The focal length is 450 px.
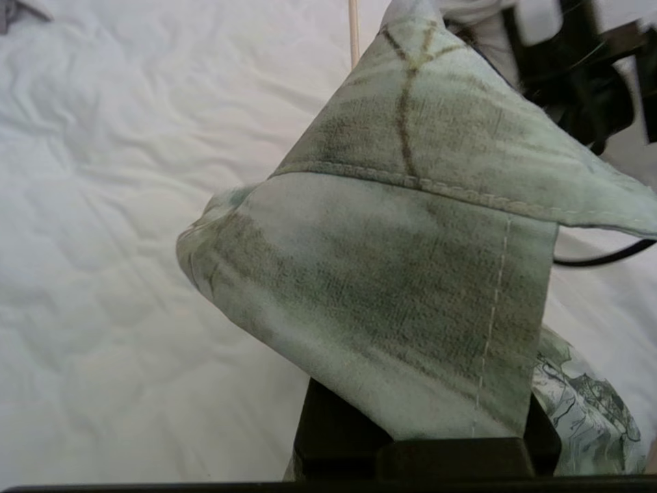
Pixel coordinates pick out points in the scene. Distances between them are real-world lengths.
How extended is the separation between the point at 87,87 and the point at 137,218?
198 mm

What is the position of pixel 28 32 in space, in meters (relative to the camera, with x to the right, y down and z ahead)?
(-0.369, -0.263, 0.564)

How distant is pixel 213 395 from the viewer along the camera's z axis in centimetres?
37.8

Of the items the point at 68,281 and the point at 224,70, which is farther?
the point at 224,70

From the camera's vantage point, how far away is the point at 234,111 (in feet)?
1.792

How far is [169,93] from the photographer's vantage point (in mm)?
547

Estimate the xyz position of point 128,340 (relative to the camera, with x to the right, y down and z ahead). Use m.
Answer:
(-0.173, 0.082, 0.392)

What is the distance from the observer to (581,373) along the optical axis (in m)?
0.423

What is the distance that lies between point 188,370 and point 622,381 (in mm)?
427

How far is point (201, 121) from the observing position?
1.743ft

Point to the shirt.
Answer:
(404, 300)

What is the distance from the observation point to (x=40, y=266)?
417 mm

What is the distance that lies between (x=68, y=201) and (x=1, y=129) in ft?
0.411

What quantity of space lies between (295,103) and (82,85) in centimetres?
24.9

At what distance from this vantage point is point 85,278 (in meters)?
0.416

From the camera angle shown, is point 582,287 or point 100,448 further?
point 582,287

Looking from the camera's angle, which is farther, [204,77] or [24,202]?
[204,77]

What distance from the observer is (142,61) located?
56.9cm
